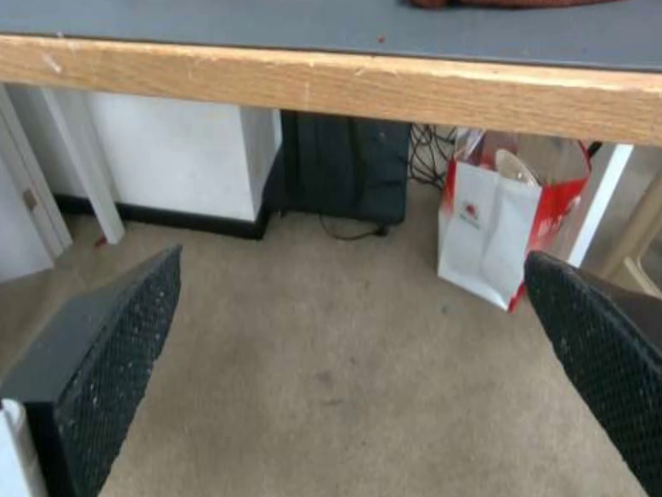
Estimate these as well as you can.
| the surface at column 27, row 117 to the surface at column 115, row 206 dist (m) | 0.268 |
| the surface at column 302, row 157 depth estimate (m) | 1.240 |
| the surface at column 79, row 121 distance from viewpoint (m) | 1.003 |
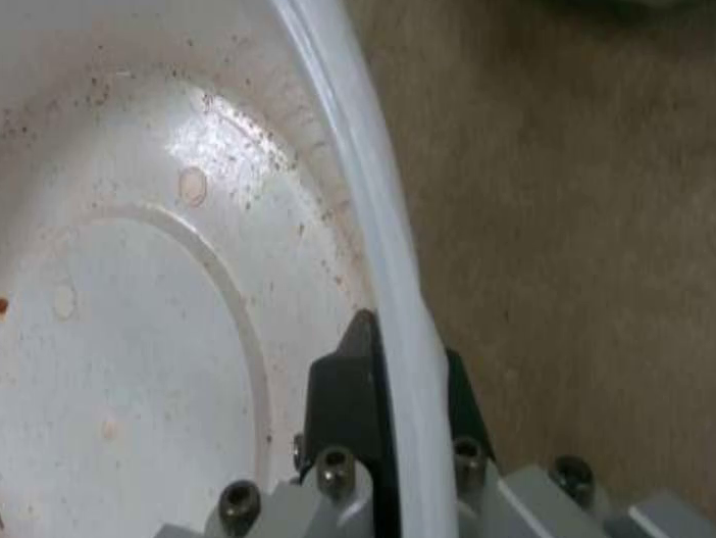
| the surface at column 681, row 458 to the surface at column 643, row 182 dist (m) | 0.259 |
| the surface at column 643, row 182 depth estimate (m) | 0.622 |
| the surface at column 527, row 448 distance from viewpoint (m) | 0.675 |
